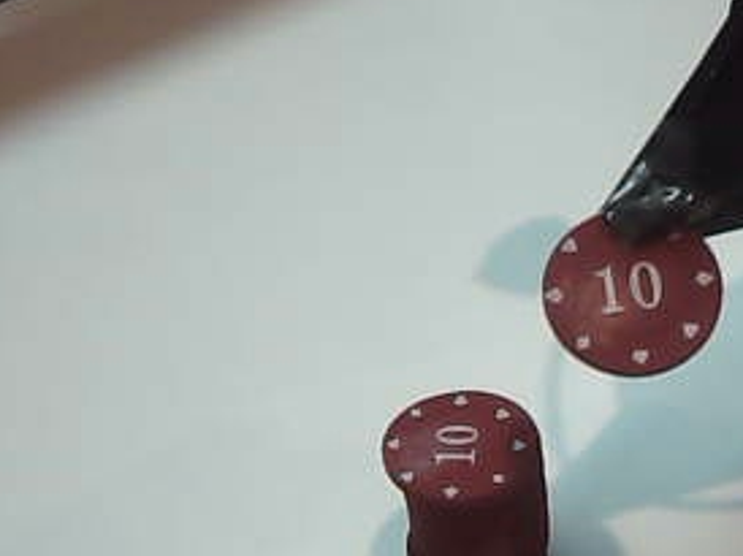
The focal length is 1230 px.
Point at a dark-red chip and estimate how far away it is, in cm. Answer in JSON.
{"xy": [630, 307], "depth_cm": 26.2}
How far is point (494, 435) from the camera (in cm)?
31.4
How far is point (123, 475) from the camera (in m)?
0.379
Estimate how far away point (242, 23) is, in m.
0.579
